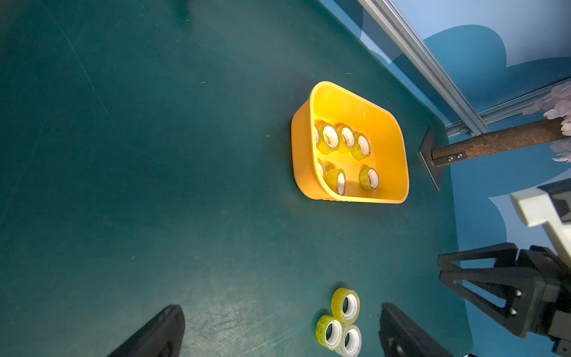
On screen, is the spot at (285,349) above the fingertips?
no

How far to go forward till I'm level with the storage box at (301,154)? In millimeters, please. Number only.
204

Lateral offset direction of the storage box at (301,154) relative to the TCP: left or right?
right

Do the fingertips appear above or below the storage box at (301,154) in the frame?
below

